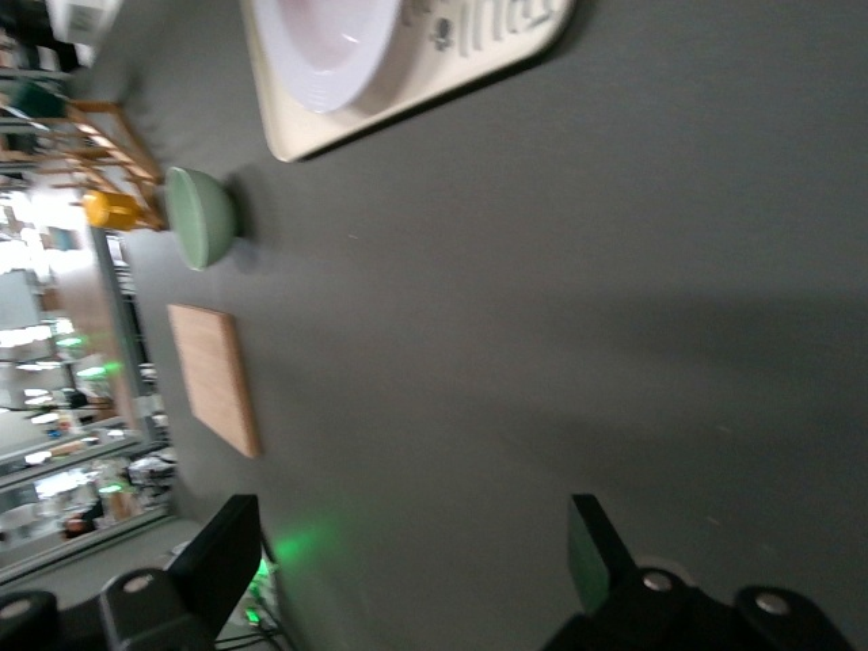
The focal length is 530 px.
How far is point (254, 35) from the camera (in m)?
0.525
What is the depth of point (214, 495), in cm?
118.7
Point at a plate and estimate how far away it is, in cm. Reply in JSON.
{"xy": [323, 46], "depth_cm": 44.1}
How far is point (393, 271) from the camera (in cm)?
44.3
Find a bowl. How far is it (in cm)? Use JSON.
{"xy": [200, 209], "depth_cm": 63.3}
